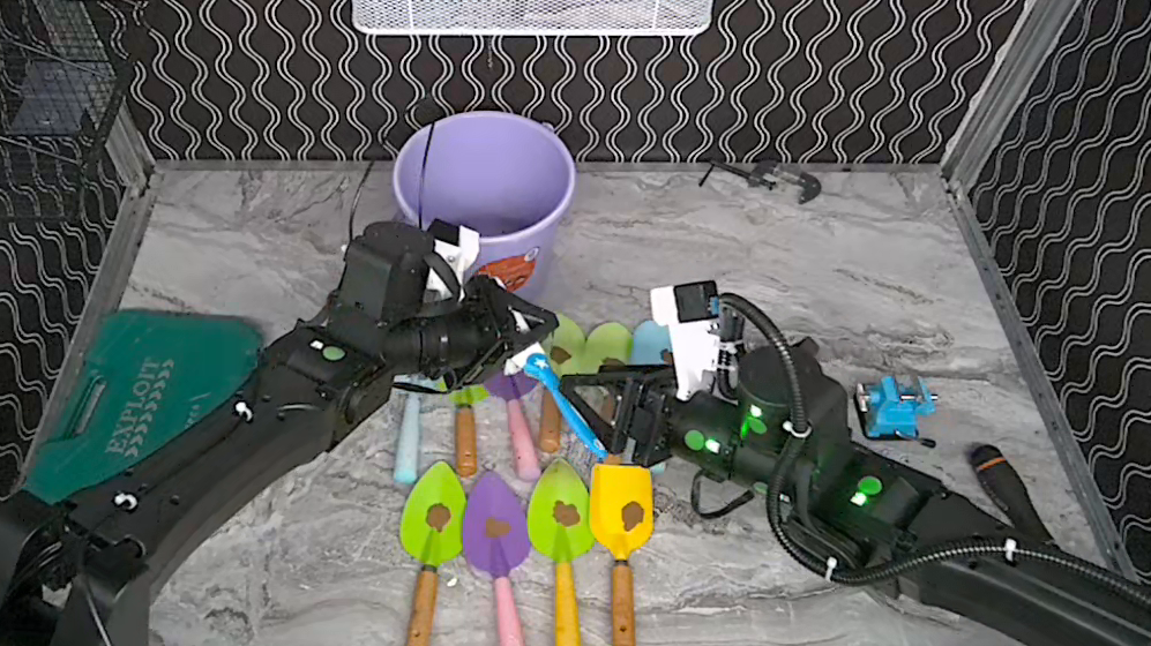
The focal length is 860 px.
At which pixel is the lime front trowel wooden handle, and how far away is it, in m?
(434, 515), 0.905 m
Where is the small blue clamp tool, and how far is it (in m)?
(896, 403), 0.928 m
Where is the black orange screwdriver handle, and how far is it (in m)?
(994, 479), 0.909 m
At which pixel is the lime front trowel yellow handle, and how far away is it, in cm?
(559, 511), 90.7 cm
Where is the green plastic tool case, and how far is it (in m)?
(143, 360), 0.969 m
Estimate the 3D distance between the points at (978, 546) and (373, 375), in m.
0.412
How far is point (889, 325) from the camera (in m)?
1.070
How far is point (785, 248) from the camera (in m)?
1.143
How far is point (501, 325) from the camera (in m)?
0.708
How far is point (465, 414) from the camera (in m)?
0.971
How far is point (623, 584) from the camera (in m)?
0.851
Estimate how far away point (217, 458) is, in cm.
51.6
